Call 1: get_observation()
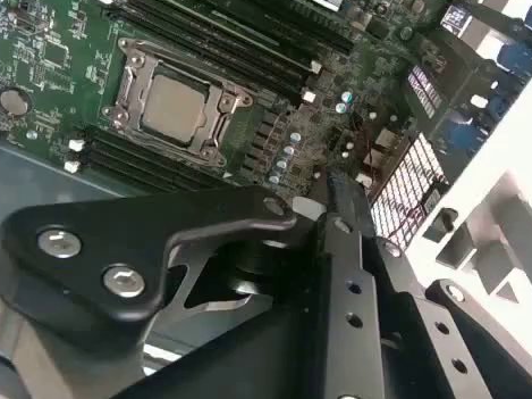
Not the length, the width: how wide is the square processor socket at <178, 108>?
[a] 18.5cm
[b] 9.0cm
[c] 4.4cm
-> c
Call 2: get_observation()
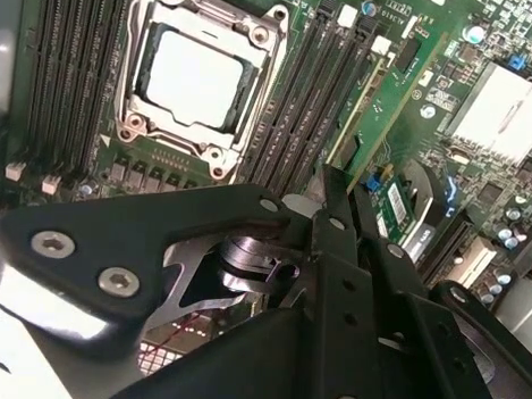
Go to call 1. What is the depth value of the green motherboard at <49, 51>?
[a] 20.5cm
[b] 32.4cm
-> b
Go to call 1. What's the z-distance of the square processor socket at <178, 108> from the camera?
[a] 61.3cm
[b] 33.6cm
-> b
